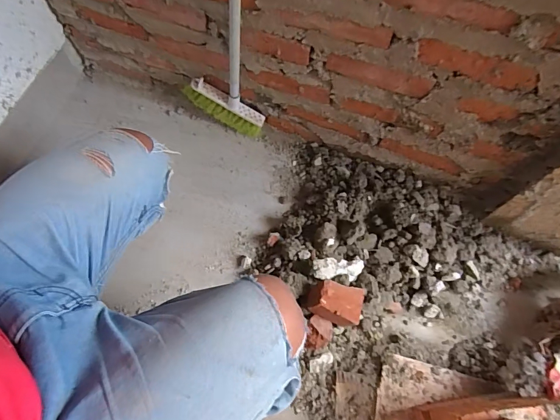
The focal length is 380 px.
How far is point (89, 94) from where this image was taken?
0.860 metres

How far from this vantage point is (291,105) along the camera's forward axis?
0.724 m

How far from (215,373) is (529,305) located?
623 millimetres

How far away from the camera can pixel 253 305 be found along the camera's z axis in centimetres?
41.8

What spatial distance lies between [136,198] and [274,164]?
366mm

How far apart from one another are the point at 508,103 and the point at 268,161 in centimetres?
43.1

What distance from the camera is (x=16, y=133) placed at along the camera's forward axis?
74.2cm

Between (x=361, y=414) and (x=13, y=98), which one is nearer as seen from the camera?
(x=361, y=414)

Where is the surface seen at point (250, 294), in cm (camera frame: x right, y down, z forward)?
(-3.4, 9.6, 43.0)

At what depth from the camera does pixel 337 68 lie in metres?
0.599

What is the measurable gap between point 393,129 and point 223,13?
339mm

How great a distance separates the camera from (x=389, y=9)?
19.24 inches

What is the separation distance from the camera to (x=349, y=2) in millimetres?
499

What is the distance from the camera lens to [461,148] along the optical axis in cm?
65.0

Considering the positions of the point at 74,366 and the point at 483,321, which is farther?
the point at 483,321

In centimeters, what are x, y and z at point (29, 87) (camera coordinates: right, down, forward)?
(-52.1, -25.5, 75.7)

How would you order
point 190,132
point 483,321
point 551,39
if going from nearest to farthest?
point 551,39
point 483,321
point 190,132

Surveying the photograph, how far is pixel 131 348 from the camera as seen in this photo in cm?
38.4

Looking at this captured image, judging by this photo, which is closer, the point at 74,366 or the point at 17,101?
the point at 74,366

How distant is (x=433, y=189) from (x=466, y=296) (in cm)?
20.6

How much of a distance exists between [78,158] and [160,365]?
0.895 feet

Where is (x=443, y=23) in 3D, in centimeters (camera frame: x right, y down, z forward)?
(19.7, -22.7, 48.0)

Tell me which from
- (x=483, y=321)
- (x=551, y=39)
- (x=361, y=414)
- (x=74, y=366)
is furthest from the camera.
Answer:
(x=483, y=321)
